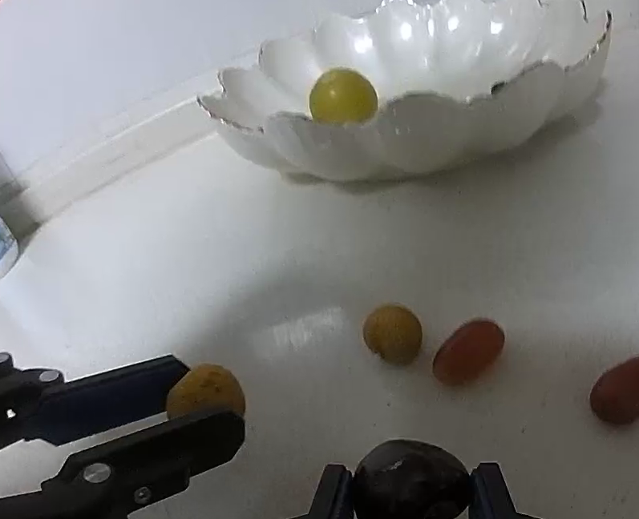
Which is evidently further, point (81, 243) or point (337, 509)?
point (81, 243)

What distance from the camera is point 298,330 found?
8.81 inches

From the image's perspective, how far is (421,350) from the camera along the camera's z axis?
0.623ft

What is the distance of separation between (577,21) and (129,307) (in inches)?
14.21

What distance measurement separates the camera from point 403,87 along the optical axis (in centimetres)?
40.3

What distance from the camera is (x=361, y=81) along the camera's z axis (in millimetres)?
332

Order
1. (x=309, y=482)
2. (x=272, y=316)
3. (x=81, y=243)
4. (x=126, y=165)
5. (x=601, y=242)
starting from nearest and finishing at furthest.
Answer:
(x=309, y=482), (x=601, y=242), (x=272, y=316), (x=81, y=243), (x=126, y=165)

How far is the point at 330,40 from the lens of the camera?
43.0 centimetres

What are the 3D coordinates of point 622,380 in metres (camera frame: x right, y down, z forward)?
(0.096, 0.037, 0.133)

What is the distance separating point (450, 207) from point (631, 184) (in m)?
0.102

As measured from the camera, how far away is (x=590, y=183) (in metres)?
0.237

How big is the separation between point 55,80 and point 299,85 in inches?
10.40

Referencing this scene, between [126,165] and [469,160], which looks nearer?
[469,160]

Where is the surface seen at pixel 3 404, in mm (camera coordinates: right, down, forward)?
(-100, 38, 126)

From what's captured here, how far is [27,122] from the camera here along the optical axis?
0.464 metres

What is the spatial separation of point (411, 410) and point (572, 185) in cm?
15.9

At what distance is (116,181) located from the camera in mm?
498

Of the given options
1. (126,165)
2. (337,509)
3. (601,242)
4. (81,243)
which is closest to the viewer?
(337,509)

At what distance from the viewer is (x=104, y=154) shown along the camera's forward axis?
0.488m

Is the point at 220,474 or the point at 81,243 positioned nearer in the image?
the point at 220,474

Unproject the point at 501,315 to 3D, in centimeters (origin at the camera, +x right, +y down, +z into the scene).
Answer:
(7.3, 2.2, 19.0)

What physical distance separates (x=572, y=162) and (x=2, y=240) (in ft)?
1.701

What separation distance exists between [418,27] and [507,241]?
285 mm
